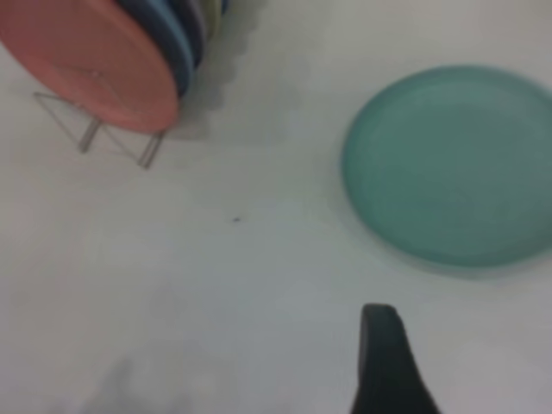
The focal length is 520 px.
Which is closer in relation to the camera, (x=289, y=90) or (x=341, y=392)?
(x=341, y=392)

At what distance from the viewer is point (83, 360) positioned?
47.5 centimetres

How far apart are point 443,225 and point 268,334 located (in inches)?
6.79

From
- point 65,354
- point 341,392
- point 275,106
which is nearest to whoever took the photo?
point 341,392

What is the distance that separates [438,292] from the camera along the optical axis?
420mm

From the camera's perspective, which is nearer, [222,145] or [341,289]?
[341,289]

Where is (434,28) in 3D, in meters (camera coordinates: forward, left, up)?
(0.541, -0.167, 0.187)

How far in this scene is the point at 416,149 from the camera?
480 millimetres

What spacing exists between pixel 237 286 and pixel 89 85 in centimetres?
25.7

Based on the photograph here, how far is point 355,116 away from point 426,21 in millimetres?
140

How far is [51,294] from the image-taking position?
51.4cm

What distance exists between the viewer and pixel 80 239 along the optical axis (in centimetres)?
53.5

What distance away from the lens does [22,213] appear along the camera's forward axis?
569mm

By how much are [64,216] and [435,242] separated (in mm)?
373

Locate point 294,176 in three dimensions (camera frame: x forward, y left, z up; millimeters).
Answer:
(505, -22, 34)

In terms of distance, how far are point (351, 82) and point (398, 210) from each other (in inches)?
6.20

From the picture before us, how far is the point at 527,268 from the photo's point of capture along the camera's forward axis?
1.351ft

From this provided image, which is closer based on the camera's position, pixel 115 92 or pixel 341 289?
pixel 341 289

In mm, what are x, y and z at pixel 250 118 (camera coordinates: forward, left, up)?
(550, 22, 98)

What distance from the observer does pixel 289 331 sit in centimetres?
43.7

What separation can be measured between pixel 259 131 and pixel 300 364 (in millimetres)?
239

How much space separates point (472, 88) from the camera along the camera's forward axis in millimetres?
488

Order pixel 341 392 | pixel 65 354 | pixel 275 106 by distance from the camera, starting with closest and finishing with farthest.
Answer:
pixel 341 392 → pixel 65 354 → pixel 275 106
